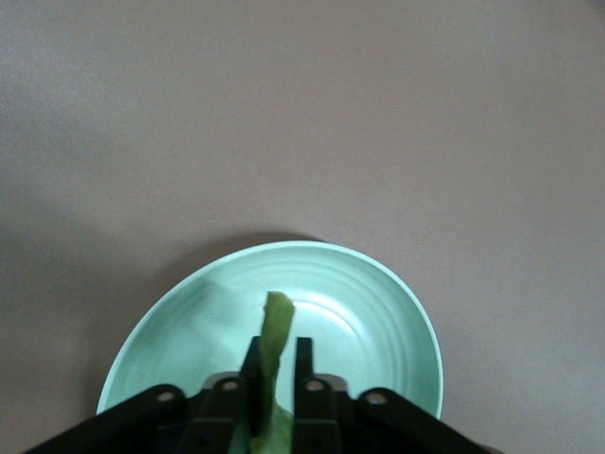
- lens-to-surface at x=458, y=19 distance: 0.246 metres
- farther from camera (the surface at x=177, y=222 vs the surface at x=567, y=110): the surface at x=567, y=110
- distance camera to the surface at x=543, y=228: 0.285 metres
- depth of the surface at x=591, y=98: 0.291 metres
- the surface at x=458, y=19 distance from the surface at x=35, y=327: 0.312 metres
